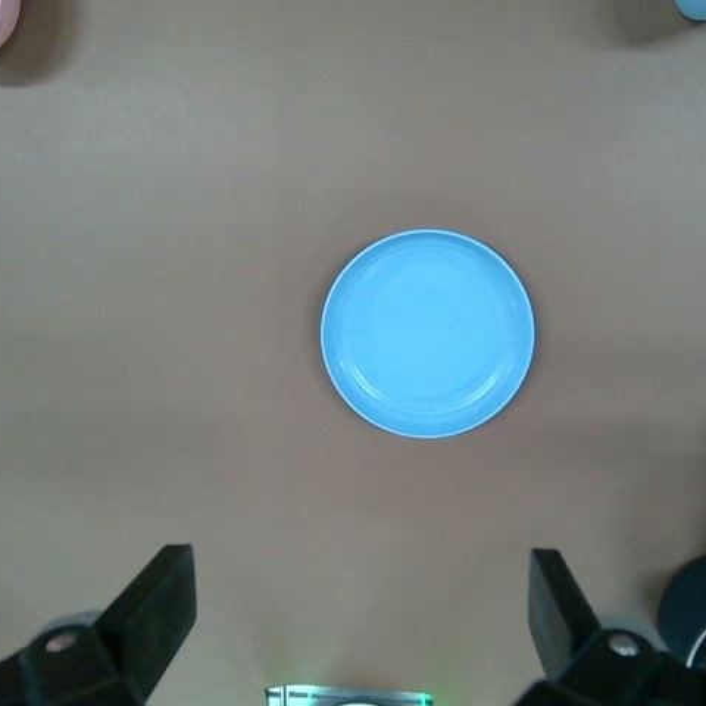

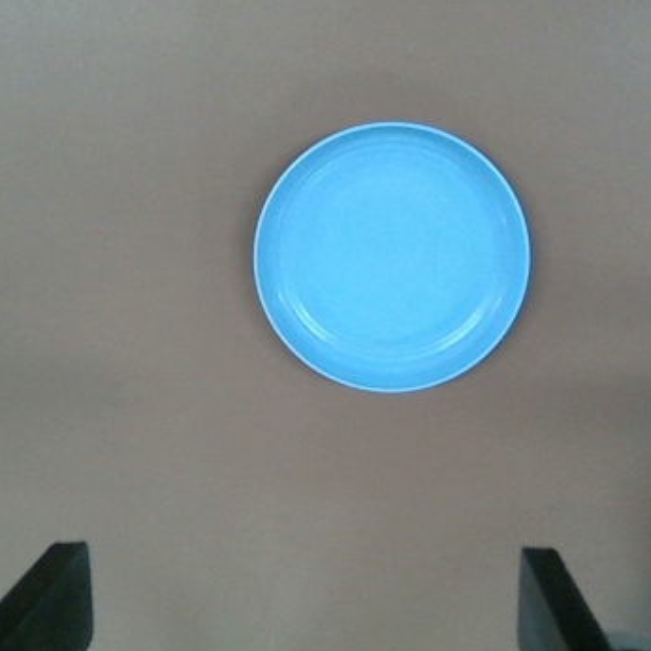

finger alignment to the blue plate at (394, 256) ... 4 cm to the right; 5 cm up
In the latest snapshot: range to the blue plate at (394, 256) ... 54 cm
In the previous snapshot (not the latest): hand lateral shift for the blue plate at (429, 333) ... 4 cm to the right
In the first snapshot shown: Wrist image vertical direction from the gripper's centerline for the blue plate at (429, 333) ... Up
